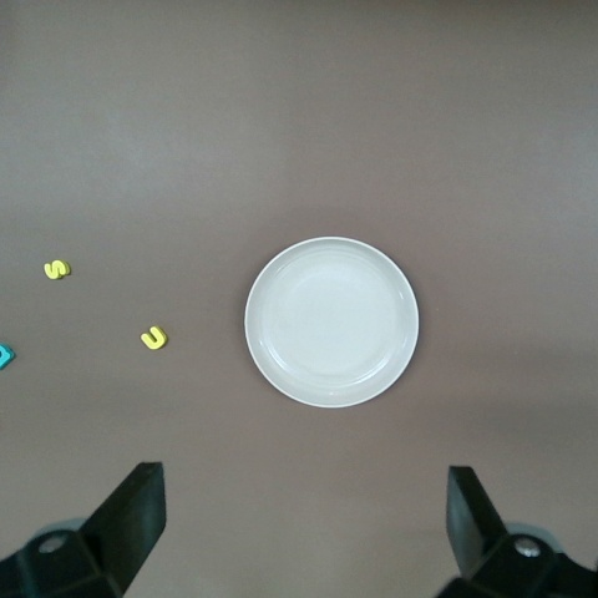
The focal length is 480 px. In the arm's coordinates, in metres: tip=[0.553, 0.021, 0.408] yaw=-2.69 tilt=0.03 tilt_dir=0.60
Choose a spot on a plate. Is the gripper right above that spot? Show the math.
Plate: at (332, 314)
Where the gripper would land: (339, 310)
Gap right in the image: about -0.009 m
Gap up in the image: about -0.005 m
Image right, in the arm's axes = (cos(yaw), sin(yaw)) = (cos(-2.69), sin(-2.69)) = (-0.900, -0.436)
Image up, in the arm's axes = (-sin(yaw), cos(yaw)) = (0.436, -0.900)
Move = gap right * image right + gap up * image up = -0.009 * (-0.900, -0.436) + (-0.005) * (0.436, -0.900) = (0.006, 0.008) m
New position = tip + move = (0.553, 0.021) + (0.006, 0.008) = (0.559, 0.029) m
Length of the move = sqrt(0.006^2 + 0.008^2) = 0.010 m
Lined up (within 0.02 m)? 0.010 < 0.02, so yes
